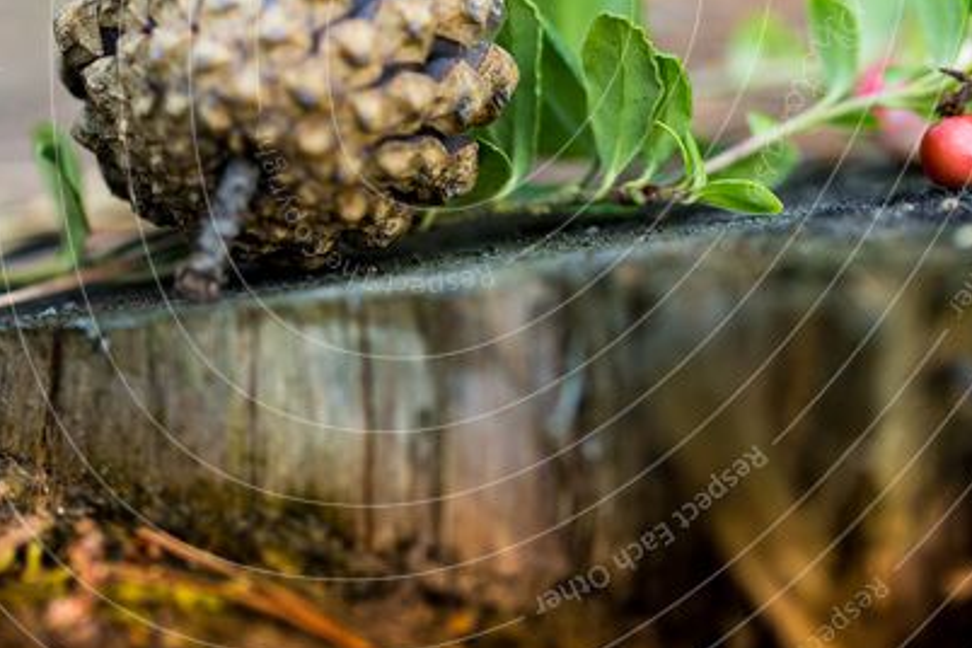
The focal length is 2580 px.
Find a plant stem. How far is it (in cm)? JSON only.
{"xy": [818, 119], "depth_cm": 26.0}
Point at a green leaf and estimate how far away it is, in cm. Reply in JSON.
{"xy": [525, 97], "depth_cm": 24.3}
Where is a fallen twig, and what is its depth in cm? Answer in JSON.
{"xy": [39, 291], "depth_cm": 25.5}
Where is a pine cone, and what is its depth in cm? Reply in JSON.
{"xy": [284, 42], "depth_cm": 22.0}
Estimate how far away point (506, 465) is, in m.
0.228
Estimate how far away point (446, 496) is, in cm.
22.9
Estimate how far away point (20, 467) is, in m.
0.233
